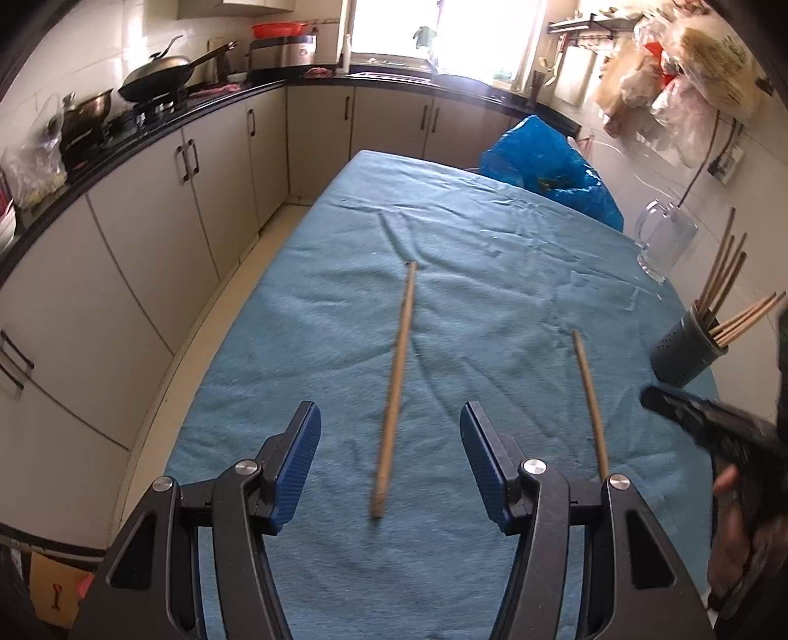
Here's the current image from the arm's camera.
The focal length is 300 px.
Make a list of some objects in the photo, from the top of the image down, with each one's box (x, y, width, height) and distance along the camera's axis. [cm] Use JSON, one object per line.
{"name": "blue plastic bag", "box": [480, 116, 144, 116], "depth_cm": 66.7}
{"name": "wooden chopstick", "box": [572, 330, 37, 151], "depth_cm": 22.3}

